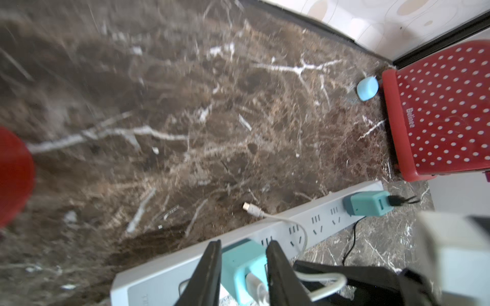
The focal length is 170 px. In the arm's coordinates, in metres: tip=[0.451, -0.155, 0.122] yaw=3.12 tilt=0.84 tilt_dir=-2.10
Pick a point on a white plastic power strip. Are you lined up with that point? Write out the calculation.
White plastic power strip: at (147, 285)
Spot straight below the gripper: (195, 223)
Gap right in the picture ~ -0.043 m
Gap up in the picture ~ -0.037 m
Picture right, in the arm's axes = (cos(yaw), sin(yaw)) = (cos(3.12), sin(3.12)) = (-1.000, 0.022)
Picture up, in the arm's axes = (-sin(yaw), cos(yaw)) = (-0.022, -1.000)
Move = gap right * picture right + gap up * picture up = -0.043 * (-1.000, 0.022) + (-0.037) * (-0.022, -1.000) = (0.044, 0.036) m
New position = tip + move = (0.451, -0.155) + (0.044, 0.036) = (0.495, -0.119) m
Length of the move = sqrt(0.044**2 + 0.036**2) = 0.057 m
Lined up (within 0.02 m)? 0.057 >= 0.02, so no
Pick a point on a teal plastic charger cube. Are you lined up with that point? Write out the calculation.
Teal plastic charger cube: at (366, 203)
Spot straight below the gripper: (195, 223)
Gap right in the picture ~ 0.216 m
Gap up in the picture ~ 0.019 m
Picture right, in the arm's axes = (cos(yaw), sin(yaw)) = (cos(3.12), sin(3.12)) = (-1.000, 0.022)
Picture up, in the arm's axes = (-sin(yaw), cos(yaw)) = (-0.022, -1.000)
Move = gap right * picture right + gap up * picture up = 0.216 * (-1.000, 0.022) + 0.019 * (-0.022, -1.000) = (-0.216, -0.014) m
New position = tip + move = (0.451, -0.155) + (-0.216, -0.014) = (0.235, -0.169) m
Length of the move = sqrt((-0.216)**2 + (-0.014)**2) = 0.216 m
Lined up (within 0.02 m)? 0.216 >= 0.02, so no
